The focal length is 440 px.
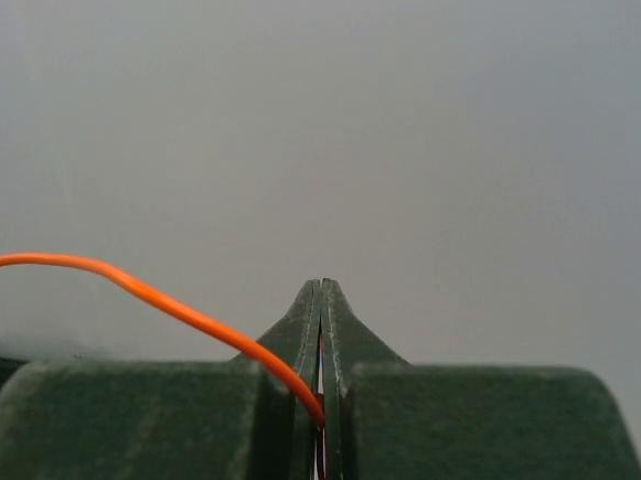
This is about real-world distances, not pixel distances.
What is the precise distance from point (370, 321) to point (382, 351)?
0.439 meters

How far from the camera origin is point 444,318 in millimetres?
493

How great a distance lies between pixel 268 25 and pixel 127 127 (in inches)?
7.96

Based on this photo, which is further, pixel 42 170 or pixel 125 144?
pixel 42 170

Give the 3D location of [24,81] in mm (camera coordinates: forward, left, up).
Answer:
(498, 342, 184)

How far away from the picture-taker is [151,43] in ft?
1.467

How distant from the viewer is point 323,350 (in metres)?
0.089

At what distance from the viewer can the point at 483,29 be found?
1.221 ft

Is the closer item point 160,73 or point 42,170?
point 160,73

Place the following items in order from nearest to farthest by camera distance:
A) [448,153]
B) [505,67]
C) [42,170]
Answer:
[505,67], [448,153], [42,170]

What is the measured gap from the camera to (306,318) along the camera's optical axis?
0.107 m

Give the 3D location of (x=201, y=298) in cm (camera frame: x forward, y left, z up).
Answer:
(56.4, 15.4, -7.6)

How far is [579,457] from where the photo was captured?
3.0 cm

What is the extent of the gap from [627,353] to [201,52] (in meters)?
0.548

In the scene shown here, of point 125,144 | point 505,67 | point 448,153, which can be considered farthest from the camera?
point 125,144

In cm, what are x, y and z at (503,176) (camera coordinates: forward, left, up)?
(41.6, -17.8, 6.2)

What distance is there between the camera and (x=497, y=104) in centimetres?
39.3

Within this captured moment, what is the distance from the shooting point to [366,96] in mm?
418

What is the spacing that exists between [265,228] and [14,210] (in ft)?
1.161

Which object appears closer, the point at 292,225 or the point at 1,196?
the point at 292,225

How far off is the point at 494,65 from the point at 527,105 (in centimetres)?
4.7

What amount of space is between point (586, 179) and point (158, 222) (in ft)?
1.537

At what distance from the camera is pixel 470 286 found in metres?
0.470
